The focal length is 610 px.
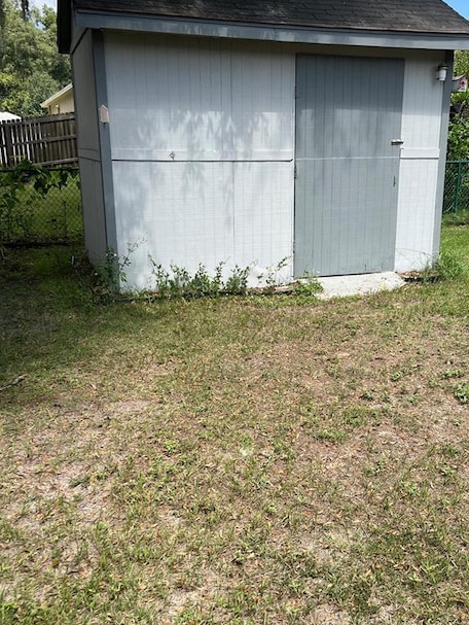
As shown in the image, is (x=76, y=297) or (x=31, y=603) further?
(x=76, y=297)

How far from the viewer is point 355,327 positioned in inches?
210

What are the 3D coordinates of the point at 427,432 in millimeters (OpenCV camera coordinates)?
(1133, 707, 3481)

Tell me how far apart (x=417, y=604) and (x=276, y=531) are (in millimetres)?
678

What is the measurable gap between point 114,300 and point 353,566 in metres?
4.24

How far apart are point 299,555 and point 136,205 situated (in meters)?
4.30

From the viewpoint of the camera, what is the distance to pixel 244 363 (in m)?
4.56

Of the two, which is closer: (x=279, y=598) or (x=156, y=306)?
(x=279, y=598)

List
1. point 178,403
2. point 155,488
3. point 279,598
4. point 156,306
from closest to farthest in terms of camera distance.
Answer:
point 279,598 < point 155,488 < point 178,403 < point 156,306

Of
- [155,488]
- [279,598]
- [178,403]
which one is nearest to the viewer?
[279,598]

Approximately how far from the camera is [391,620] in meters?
2.13

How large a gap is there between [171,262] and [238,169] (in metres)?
1.18

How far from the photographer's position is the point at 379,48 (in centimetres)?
647

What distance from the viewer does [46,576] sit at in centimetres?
240

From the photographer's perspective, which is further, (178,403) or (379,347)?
(379,347)

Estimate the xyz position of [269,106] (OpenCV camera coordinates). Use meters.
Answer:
(0.37, -2.11, 6.31)

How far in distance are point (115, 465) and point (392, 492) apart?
142cm

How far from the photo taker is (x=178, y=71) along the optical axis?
596 cm

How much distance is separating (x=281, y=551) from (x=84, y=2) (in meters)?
4.93

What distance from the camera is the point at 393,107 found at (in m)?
6.71

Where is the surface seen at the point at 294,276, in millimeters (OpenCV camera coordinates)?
(678, -402, 6802)

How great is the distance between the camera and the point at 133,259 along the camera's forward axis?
616 cm

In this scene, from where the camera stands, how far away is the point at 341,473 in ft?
10.1
